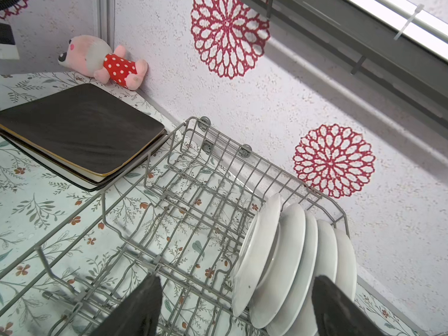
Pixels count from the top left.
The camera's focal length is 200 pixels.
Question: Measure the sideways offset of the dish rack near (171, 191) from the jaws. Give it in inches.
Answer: 5.5 left

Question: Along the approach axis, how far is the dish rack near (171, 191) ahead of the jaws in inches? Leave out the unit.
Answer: 12.1

